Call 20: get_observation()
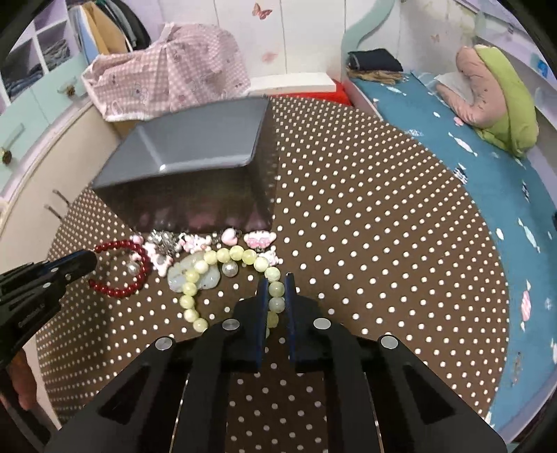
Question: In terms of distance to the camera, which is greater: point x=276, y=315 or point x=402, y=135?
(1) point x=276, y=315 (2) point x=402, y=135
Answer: (2) point x=402, y=135

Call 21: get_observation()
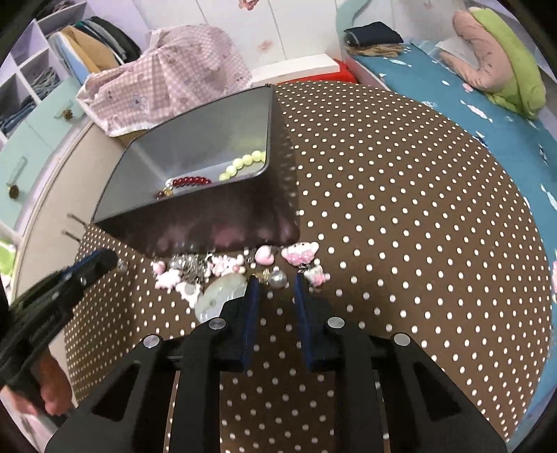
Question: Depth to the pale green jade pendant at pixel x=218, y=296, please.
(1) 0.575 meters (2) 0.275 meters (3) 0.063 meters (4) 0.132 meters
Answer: (4) 0.132 meters

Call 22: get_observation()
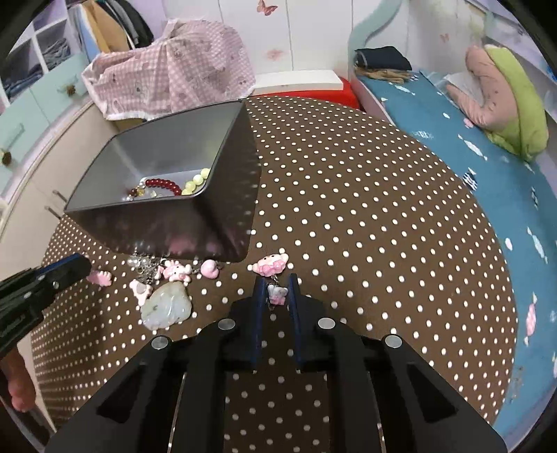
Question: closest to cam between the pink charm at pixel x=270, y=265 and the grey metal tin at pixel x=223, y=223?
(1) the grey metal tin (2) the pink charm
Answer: (1) the grey metal tin

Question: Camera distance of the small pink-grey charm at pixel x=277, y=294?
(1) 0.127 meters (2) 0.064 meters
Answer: (1) 0.127 meters

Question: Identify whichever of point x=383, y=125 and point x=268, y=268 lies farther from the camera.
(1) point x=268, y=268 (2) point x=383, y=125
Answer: (2) point x=383, y=125

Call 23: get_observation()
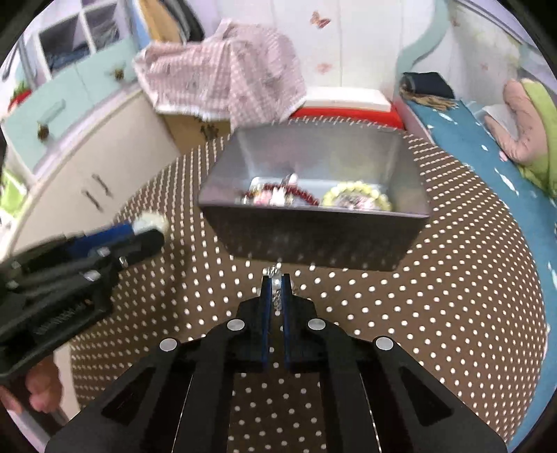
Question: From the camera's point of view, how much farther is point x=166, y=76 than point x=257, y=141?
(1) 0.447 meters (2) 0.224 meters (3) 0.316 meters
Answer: (1) 0.447 meters

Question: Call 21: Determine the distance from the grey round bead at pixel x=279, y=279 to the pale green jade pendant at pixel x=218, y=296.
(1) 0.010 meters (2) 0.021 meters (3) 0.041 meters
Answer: (3) 0.041 meters

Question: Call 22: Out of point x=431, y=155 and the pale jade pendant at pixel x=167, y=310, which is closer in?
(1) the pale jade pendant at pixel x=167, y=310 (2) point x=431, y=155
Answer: (1) the pale jade pendant at pixel x=167, y=310

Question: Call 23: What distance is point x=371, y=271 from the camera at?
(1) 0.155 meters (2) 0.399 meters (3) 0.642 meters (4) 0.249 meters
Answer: (1) 0.155 meters

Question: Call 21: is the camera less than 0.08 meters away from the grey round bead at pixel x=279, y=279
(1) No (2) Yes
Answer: (1) No

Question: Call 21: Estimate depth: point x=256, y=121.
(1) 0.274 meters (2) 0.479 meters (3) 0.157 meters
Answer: (3) 0.157 meters

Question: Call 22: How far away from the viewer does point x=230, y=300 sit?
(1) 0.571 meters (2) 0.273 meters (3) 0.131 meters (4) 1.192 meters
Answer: (3) 0.131 meters

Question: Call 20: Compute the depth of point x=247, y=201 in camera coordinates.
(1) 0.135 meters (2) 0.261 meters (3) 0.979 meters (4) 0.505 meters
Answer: (1) 0.135 meters

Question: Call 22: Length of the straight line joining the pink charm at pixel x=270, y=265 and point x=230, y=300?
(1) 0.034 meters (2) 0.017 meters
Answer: (1) 0.034 meters

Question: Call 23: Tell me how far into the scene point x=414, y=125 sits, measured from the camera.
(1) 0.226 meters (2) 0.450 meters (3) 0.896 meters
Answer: (3) 0.896 meters

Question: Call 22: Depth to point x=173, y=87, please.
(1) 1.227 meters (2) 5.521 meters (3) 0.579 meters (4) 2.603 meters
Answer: (3) 0.579 meters

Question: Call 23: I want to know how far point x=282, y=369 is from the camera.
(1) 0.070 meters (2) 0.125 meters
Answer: (2) 0.125 meters

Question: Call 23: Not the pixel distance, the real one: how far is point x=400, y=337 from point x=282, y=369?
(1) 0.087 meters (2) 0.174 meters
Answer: (1) 0.087 meters

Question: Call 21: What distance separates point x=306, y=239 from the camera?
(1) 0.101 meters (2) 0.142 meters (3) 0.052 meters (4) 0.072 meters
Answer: (2) 0.142 meters

